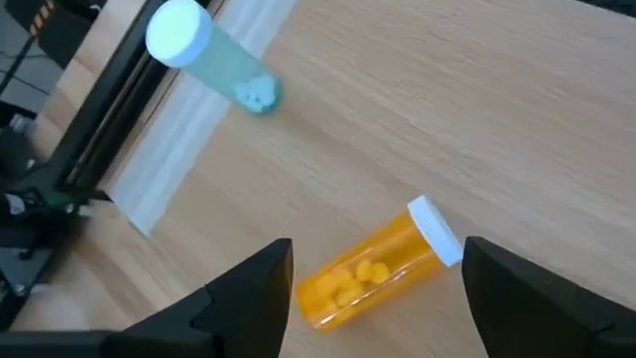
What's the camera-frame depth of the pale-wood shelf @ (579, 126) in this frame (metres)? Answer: 0.134 m
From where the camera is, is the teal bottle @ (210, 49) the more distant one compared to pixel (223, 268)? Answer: No
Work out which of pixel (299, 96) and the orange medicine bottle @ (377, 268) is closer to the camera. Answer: The orange medicine bottle @ (377, 268)
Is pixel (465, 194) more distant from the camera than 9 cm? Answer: Yes
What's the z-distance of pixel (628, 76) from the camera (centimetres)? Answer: 13.1 cm
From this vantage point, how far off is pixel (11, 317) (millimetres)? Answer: 482 mm
